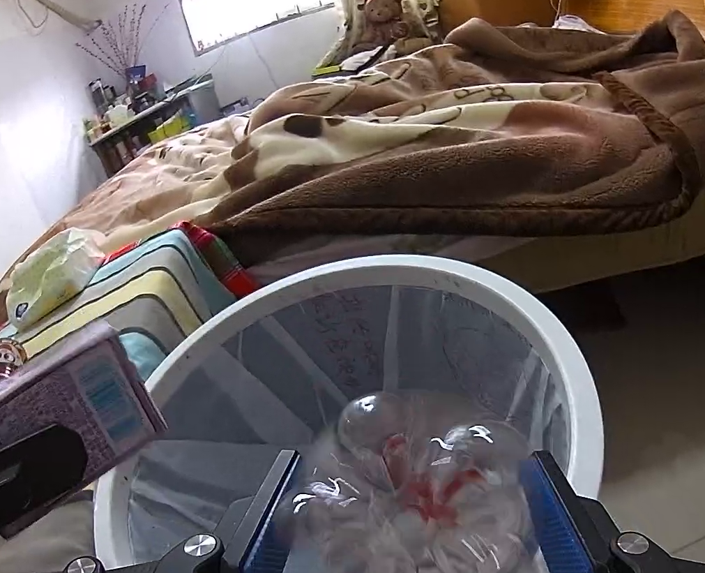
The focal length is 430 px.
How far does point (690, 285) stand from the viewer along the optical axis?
2.622ft

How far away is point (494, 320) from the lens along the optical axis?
0.210 metres

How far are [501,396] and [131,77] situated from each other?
292.4 cm

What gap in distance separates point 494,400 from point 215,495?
178 mm

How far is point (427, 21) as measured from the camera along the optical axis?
2171mm

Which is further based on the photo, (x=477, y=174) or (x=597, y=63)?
(x=597, y=63)

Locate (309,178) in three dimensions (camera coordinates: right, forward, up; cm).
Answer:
(-6.9, 65.4, 16.8)

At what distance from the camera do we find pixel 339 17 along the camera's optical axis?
87.29 inches

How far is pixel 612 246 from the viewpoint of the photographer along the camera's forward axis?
20.44 inches

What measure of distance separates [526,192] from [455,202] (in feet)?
0.298

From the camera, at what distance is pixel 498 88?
74.5cm

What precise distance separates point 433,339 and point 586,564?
0.197 m

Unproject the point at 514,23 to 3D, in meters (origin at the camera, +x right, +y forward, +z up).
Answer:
(0.655, 1.565, 1.208)

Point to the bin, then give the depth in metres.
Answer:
[567,366], 0.152 metres

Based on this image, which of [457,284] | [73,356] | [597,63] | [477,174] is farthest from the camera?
[597,63]

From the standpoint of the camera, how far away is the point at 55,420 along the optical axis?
0.294ft

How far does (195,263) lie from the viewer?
47.1 centimetres
